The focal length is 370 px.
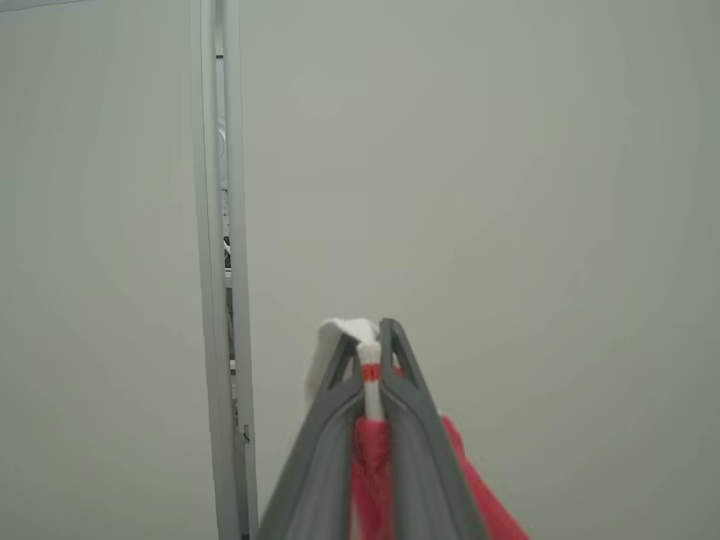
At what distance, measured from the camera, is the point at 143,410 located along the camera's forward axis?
1.593 ft

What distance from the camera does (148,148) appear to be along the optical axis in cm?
47.1

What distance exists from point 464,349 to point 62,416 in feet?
1.801

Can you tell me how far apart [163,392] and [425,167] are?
449mm

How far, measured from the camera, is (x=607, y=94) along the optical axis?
462 mm

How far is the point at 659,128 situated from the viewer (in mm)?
464

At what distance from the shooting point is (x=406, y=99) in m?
0.466

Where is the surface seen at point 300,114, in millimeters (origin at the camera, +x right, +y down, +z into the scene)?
(-72, -188, 466)

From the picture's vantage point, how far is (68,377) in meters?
0.483

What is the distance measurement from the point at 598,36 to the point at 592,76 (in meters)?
0.048

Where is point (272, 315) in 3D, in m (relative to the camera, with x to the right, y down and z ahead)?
(-0.113, 0.059, 0.477)

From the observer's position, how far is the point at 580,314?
47.5cm

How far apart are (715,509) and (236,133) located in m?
0.882

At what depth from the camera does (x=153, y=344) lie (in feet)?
1.579

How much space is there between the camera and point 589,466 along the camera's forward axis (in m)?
0.486

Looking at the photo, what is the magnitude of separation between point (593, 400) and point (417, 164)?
15.54 inches

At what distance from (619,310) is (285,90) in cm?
51.0

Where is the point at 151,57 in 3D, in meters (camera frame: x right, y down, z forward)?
(-0.253, -0.257, 0.467)
